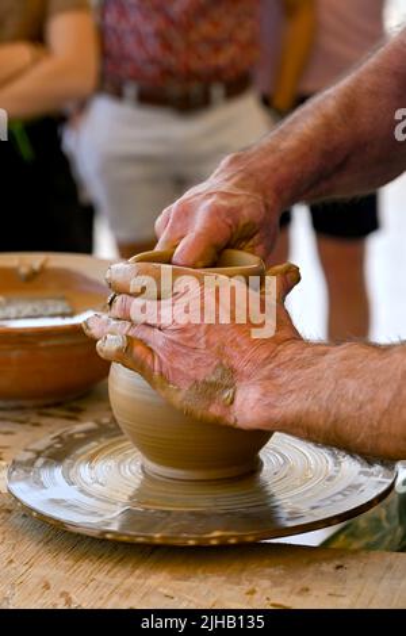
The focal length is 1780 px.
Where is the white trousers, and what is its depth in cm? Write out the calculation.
Pixel: (154, 156)
Opposite edges: (81, 183), (268, 115)
Apparent span = sqrt((268 - 81)^2 + (183 - 115)^2) = 199 px
Actual span ≈ 37.6 cm
Distance from the camera = focal length * actual span / apparent span = 1780 * 37.6 / 199 = 336.3 cm
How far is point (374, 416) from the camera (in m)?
1.827
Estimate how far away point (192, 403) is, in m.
1.910
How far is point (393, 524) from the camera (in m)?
2.106
